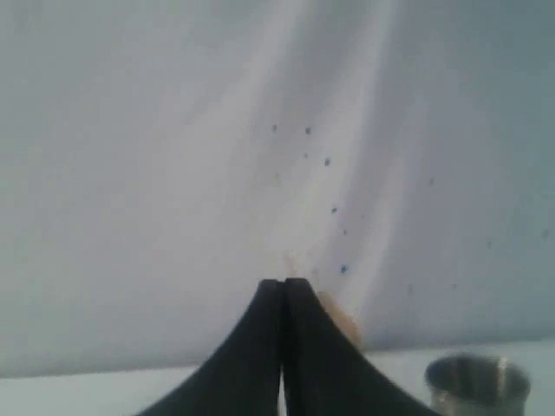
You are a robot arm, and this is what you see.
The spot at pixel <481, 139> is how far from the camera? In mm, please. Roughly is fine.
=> 711 millimeters
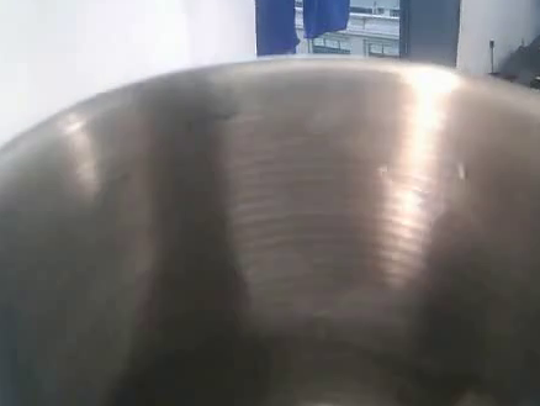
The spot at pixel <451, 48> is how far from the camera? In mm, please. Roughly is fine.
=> 1856 millimeters
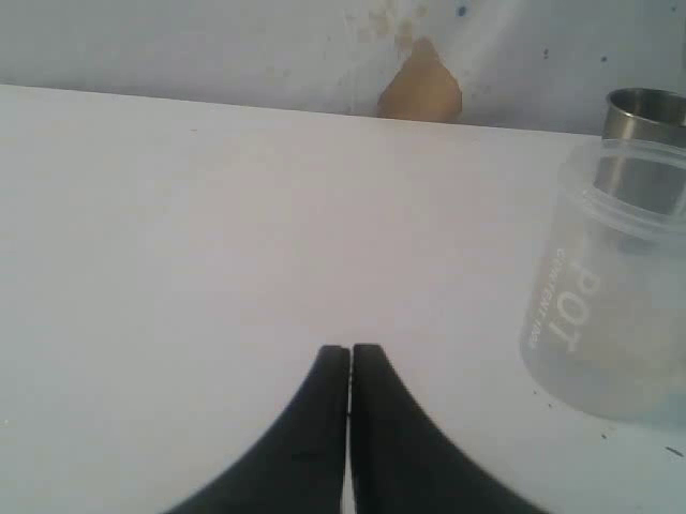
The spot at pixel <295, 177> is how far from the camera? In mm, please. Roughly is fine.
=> 543 millimeters
